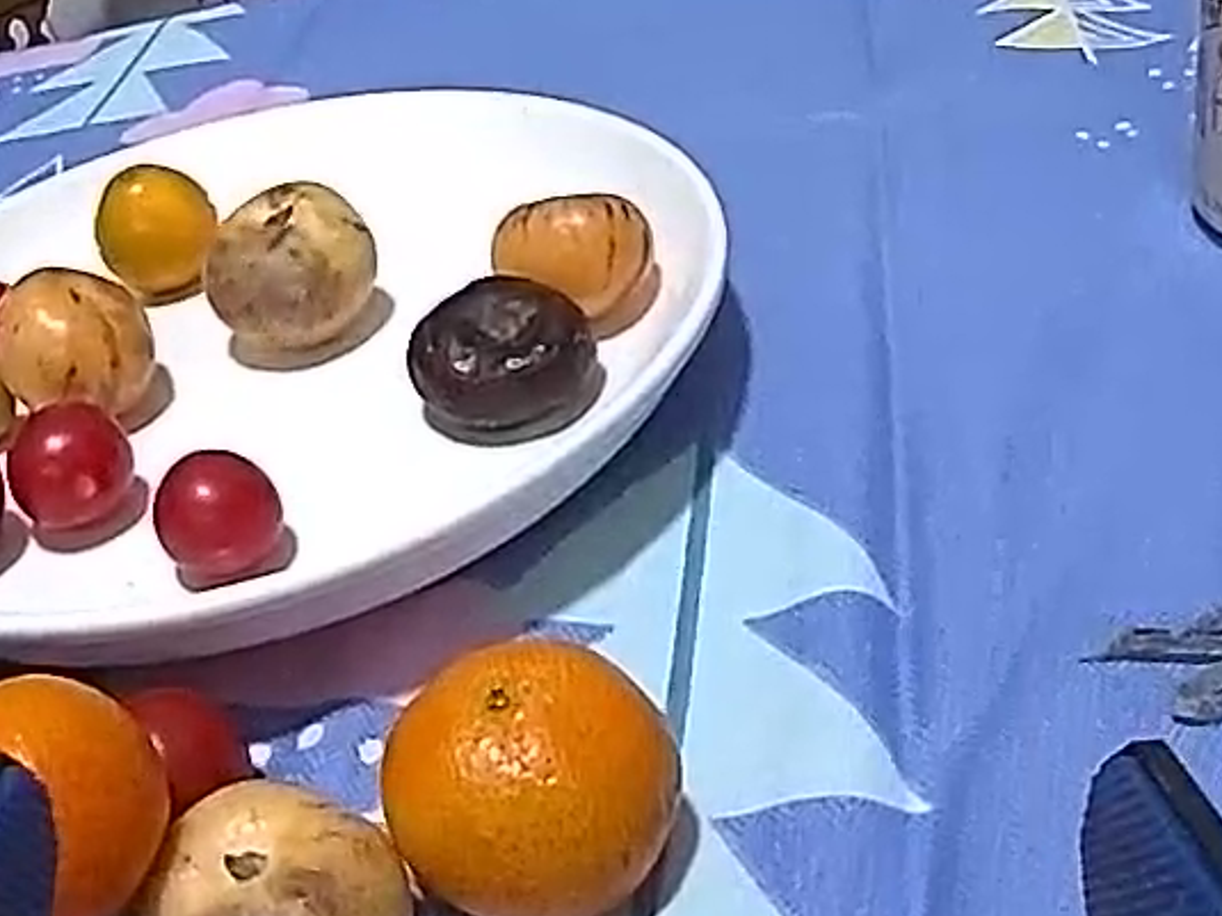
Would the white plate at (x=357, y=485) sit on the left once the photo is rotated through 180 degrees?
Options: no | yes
no
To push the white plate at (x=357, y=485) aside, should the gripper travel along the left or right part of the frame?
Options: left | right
left
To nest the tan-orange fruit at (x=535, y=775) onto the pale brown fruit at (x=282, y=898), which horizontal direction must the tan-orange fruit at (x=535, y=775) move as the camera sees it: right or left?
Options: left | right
left
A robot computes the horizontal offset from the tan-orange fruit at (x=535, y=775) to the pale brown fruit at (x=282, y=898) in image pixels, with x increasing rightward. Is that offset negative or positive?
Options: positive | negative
negative
